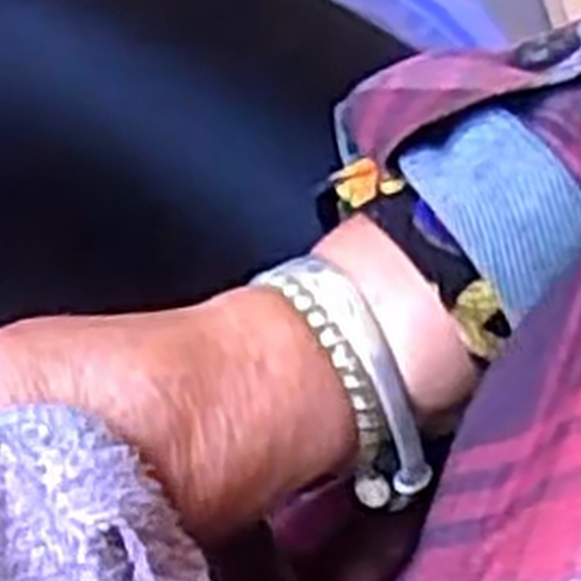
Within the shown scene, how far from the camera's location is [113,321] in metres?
0.317

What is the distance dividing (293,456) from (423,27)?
0.622 m

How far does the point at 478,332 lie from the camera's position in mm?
315

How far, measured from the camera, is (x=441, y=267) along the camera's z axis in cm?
31.5

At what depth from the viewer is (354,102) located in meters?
0.351

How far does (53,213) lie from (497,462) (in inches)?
7.79

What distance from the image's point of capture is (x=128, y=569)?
0.891 feet

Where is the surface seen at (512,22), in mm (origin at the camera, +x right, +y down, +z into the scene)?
(161, -195, 1036)

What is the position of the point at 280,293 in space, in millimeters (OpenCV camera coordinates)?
(-2, 1, 321)

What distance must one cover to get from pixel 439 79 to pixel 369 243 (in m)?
0.046

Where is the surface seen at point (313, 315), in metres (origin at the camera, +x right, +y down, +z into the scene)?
(0.005, 0.006, 0.316)

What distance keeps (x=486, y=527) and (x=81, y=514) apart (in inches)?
3.02

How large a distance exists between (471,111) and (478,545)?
117mm

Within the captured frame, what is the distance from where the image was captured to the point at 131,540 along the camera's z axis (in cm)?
27.1

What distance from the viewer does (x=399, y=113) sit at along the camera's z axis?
1.098 ft

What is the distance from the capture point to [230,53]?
1.427 ft

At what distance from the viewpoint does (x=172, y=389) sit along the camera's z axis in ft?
0.974

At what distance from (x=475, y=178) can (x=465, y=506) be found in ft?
0.279
